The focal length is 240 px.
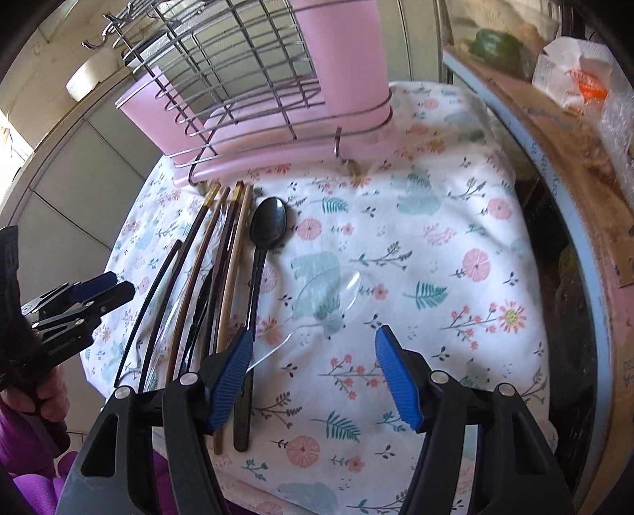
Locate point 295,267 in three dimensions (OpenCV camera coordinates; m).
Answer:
(-0.015, -0.001, 0.185)

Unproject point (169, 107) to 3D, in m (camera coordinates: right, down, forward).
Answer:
(-0.153, -0.170, 0.179)

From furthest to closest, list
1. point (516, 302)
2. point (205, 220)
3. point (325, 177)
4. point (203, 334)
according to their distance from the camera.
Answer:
point (205, 220) > point (325, 177) > point (203, 334) > point (516, 302)

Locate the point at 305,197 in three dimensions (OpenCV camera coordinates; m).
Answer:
(-0.009, -0.063, 0.210)

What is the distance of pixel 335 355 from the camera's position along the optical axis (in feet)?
0.49

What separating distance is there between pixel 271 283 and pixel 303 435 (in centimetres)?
11.4

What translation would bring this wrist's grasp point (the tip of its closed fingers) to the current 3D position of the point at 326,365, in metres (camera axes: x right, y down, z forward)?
(0.006, 0.025, 0.019)

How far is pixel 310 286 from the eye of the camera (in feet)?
0.58

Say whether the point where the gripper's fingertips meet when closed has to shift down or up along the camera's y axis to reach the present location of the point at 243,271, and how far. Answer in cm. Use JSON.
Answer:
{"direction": "up", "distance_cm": 3.4}

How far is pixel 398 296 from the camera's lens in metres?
0.15

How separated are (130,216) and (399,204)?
39.3cm

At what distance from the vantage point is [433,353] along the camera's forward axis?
0.13 metres

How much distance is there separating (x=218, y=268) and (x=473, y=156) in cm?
24.9

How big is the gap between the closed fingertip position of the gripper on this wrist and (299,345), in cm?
3.5

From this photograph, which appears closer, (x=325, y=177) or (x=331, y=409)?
(x=331, y=409)

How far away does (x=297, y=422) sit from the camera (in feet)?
0.44

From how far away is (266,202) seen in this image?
218mm

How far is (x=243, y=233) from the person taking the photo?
0.683 feet

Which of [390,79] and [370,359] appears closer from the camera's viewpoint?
[370,359]

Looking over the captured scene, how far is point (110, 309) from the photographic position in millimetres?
148

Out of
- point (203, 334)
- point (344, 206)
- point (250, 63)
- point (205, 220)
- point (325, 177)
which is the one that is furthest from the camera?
point (250, 63)

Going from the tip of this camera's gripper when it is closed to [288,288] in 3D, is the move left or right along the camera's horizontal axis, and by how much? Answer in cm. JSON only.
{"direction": "left", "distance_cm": 2.1}

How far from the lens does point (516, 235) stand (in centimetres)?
13.1

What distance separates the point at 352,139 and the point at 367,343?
16.2 centimetres

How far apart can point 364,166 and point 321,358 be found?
17.2cm

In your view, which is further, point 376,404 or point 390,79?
point 390,79
